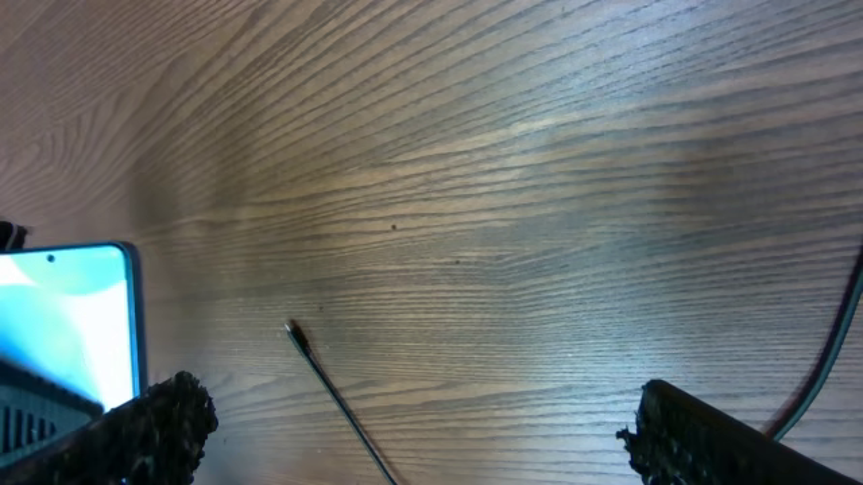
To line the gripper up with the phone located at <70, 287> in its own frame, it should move 0.157 m left and 0.027 m down.
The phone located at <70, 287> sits 0.183 m from the gripper's fingertips.
